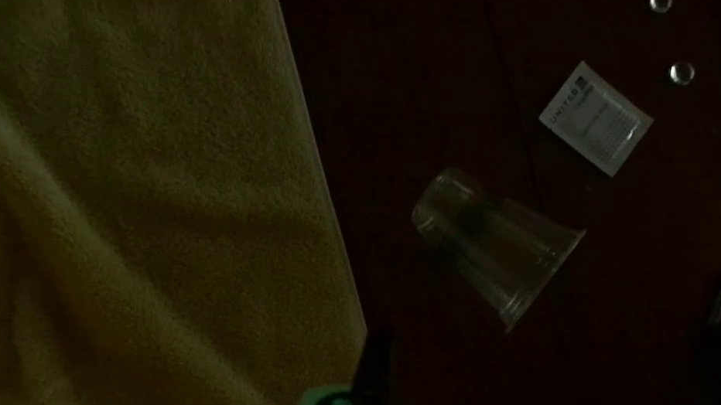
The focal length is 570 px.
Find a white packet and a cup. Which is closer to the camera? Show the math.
White packet: at (592, 118), depth ≈ 47.2 cm
Cup: at (507, 247), depth ≈ 40.6 cm
Depths: 40.6 < 47.2
Closer: cup
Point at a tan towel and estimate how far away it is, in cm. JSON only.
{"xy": [152, 309], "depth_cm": 41.5}
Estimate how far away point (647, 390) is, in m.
0.47
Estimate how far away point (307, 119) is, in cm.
45.0
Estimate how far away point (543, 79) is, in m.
0.47
